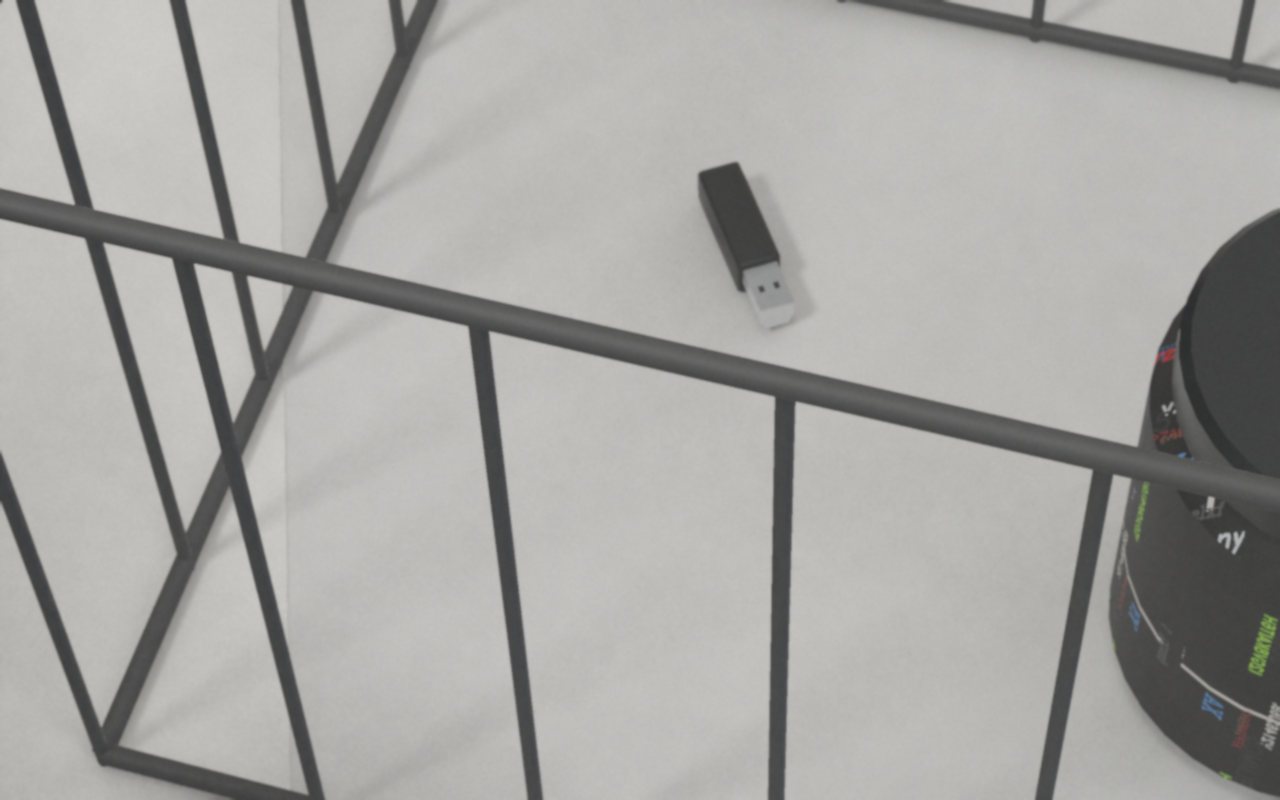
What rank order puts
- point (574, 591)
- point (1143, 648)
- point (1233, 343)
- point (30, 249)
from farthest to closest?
point (30, 249) → point (574, 591) → point (1143, 648) → point (1233, 343)

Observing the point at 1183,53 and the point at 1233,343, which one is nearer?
the point at 1233,343

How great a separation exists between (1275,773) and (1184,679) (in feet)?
0.090

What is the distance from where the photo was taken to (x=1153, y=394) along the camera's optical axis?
1.928 ft

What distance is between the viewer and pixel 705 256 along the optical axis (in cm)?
71.3

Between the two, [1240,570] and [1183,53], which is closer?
[1240,570]

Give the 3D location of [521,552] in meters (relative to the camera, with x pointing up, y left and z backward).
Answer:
(-0.033, 0.025, -0.671)

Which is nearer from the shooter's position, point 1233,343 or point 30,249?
point 1233,343

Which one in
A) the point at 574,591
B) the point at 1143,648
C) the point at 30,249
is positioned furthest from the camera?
the point at 30,249

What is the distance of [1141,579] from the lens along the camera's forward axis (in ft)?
2.010

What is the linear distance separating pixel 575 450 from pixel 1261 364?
0.569 feet

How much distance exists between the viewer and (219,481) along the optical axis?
67.6 centimetres

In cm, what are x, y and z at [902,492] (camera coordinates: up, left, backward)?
(-2.0, -5.7, -67.7)

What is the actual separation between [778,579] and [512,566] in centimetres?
4.9

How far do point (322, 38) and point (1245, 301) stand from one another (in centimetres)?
26.6

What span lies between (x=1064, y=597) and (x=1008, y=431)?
0.218m

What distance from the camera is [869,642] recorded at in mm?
657

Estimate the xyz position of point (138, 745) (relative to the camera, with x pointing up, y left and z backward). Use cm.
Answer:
(-7.1, 10.3, -64.7)

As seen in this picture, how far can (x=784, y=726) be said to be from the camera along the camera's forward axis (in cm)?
54.5

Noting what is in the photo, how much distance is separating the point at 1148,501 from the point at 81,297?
0.254m

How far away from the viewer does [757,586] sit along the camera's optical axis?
26.19 inches

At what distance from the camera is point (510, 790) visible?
640mm

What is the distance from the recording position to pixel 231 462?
52.3cm
